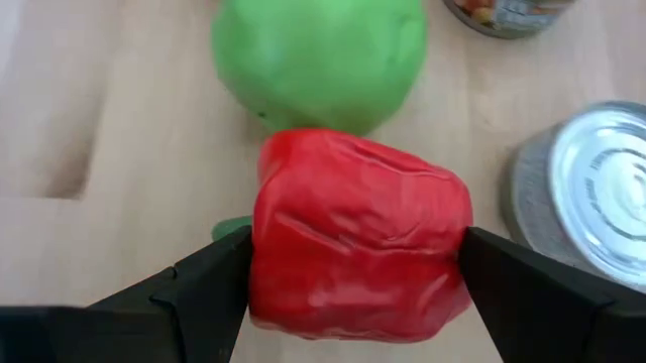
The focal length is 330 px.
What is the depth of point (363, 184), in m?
0.09
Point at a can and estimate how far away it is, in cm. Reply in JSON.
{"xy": [590, 197], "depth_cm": 13.4}
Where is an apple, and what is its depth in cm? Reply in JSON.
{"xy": [318, 61], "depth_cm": 10.8}
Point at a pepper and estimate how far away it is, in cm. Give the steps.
Location: (359, 238)
Opposite edges: (251, 230), (461, 241)
Size in pixels = sqrt((461 - 251)^2 + (241 - 230)^2) = 210 px
Actual size ≈ 6.2 cm
Depth = focal length * actual size / size in pixels = 330 * 6.2 / 210 = 9.7 cm
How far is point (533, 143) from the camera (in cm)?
16.1
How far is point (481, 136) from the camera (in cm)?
17.8
